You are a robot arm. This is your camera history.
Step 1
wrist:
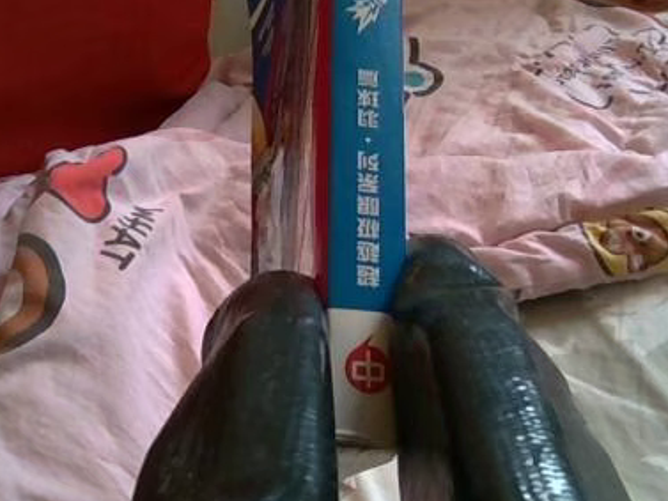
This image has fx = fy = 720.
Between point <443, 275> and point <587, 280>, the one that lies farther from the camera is point <587, 280>.
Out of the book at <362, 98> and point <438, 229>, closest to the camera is the book at <362, 98>.
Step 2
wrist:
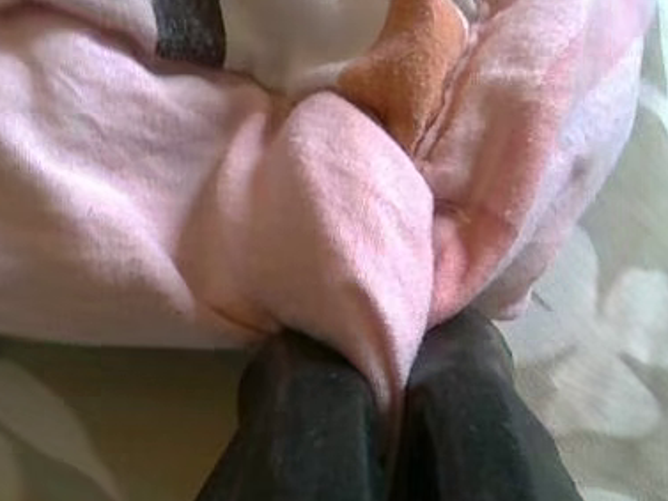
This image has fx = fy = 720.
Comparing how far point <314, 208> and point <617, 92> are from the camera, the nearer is point <314, 208>.
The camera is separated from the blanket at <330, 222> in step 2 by 7.4 cm.
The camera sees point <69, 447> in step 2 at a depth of 12.8 cm.
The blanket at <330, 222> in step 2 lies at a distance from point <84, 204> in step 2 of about 3.2 cm.
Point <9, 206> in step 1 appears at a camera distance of 54.9 cm.
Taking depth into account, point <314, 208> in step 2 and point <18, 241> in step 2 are 3.8 cm apart.
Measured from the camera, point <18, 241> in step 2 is 8.5 cm away.
